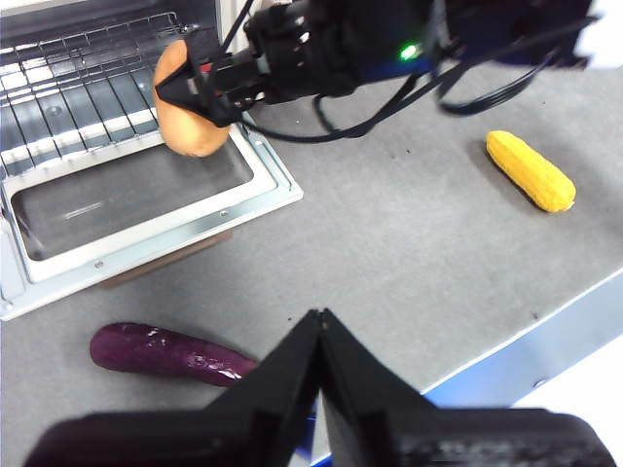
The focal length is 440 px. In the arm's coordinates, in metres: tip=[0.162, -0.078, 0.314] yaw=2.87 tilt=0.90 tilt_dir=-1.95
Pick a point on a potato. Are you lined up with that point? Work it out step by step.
Potato: at (191, 135)
Going straight down, the gripper lands at: (275, 450)
Offset right in the image ≈ -0.086 m
Offset up in the image ≈ 0.224 m
Image right, in the arm's axes = (cos(yaw), sin(yaw)) = (cos(2.87), sin(2.87)) = (-0.963, 0.268)
Image up, in the arm's axes = (-sin(yaw), cos(yaw)) = (-0.268, -0.963)
Move = offset right * image right + offset up * image up = -0.086 * (-0.963, 0.268) + 0.224 * (-0.268, -0.963) = (0.023, -0.239) m
Target = tip + move = (0.162, -0.078) + (0.023, -0.239) = (0.185, -0.317) m
Distance to move = sqrt(0.023^2 + (-0.239)^2) = 0.240 m
Lined up (within 0.02 m)? 0.240 >= 0.02, so no
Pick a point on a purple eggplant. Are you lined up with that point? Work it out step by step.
Purple eggplant: at (132, 347)
Going straight down, the gripper lands at: (275, 450)
Offset right in the image ≈ -0.128 m
Offset up in the image ≈ 0.076 m
Image right, in the arm's axes = (cos(yaw), sin(yaw)) = (cos(2.87), sin(2.87)) = (-0.963, 0.268)
Image up, in the arm's axes = (-sin(yaw), cos(yaw)) = (-0.268, -0.963)
Move = offset right * image right + offset up * image up = -0.128 * (-0.963, 0.268) + 0.076 * (-0.268, -0.963) = (0.103, -0.107) m
Target = tip + move = (0.162, -0.078) + (0.103, -0.107) = (0.265, -0.185) m
Distance to move = sqrt(0.103^2 + (-0.107)^2) = 0.149 m
Lined up (within 0.02 m)? 0.149 >= 0.02, so no
